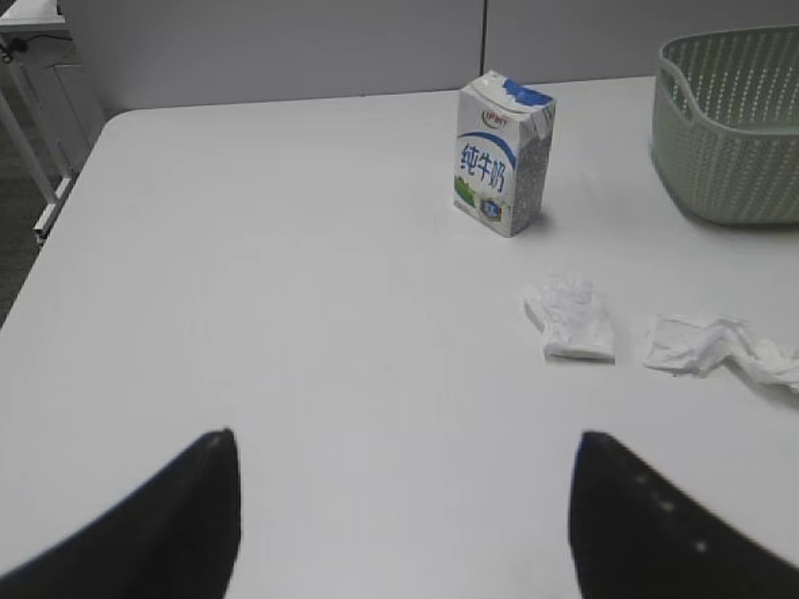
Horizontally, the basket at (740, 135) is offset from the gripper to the right.
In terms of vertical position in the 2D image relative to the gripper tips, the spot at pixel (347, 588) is further down.
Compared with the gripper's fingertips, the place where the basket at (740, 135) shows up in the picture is higher.
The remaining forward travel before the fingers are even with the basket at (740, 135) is 38cm.
